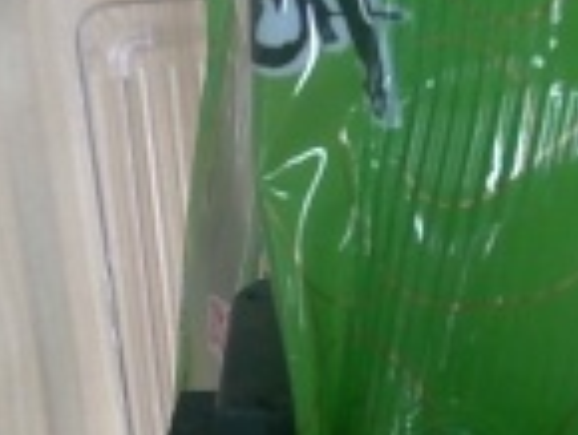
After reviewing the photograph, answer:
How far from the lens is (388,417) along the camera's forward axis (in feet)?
0.226

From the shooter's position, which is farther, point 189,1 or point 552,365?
point 189,1

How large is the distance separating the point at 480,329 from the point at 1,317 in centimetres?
26.7

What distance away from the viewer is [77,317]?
1.013ft

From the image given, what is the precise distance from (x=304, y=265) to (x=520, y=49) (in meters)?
0.023

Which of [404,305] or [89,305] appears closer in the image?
[404,305]

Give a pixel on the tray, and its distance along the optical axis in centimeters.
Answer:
(129, 153), 30.5 centimeters

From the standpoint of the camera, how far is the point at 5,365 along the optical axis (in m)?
0.308

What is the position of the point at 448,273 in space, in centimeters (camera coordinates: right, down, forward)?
(1.2, 0.4, 6.7)

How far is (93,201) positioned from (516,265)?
254 mm

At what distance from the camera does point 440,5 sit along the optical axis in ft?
0.210

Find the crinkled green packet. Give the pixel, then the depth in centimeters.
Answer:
(472, 173), 6.6 centimeters

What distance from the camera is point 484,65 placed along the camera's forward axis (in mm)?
64

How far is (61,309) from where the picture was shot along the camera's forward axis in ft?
1.011

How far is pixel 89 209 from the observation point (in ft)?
1.002

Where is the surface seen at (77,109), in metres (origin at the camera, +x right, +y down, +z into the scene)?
(-0.072, -0.036, 0.302)

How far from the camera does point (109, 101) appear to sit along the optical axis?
0.302m
